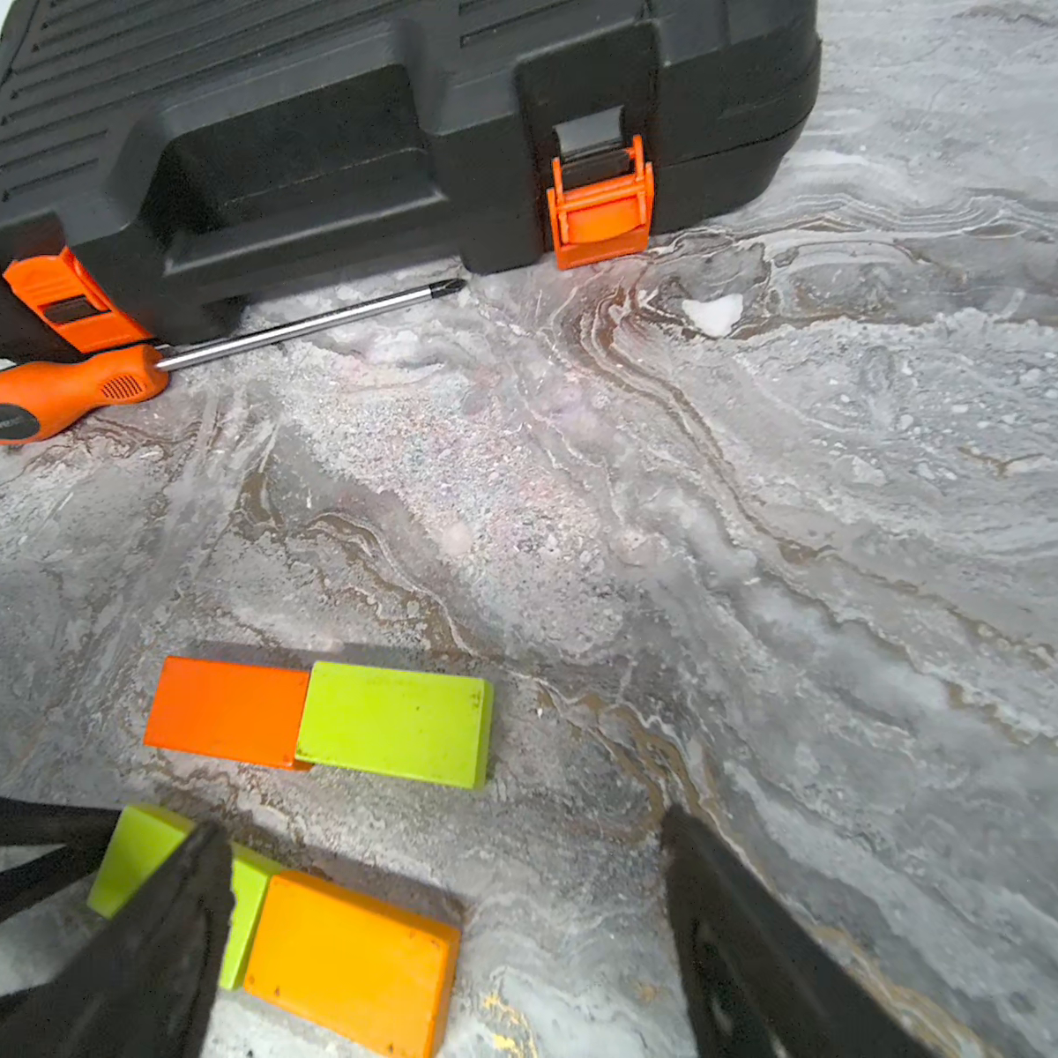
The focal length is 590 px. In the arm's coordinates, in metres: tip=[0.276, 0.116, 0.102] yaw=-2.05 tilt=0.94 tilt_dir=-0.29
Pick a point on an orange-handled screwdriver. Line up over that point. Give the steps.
Orange-handled screwdriver: at (53, 398)
Spot straight below the gripper: (534, 841)
Offset right in the picture ≈ -0.212 m
Offset up in the picture ≈ 0.170 m
Picture right, in the arm's axes = (cos(yaw), sin(yaw)) = (cos(-2.05), sin(-2.05)) = (-0.461, -0.887)
Picture up, in the arm's axes = (-sin(yaw), cos(yaw)) = (0.887, -0.461)
Move = offset right × picture right + offset up × picture up = -0.212 × (-0.461, -0.887) + 0.170 × (0.887, -0.461) = (0.249, 0.110) m
Goal = tip + move = (0.276, 0.116) + (0.249, 0.110) = (0.525, 0.226) m
Distance to move = √(0.249² + 0.110²) = 0.272 m
Lined up already (within 0.02 m)? 0.272 ≥ 0.02, so no
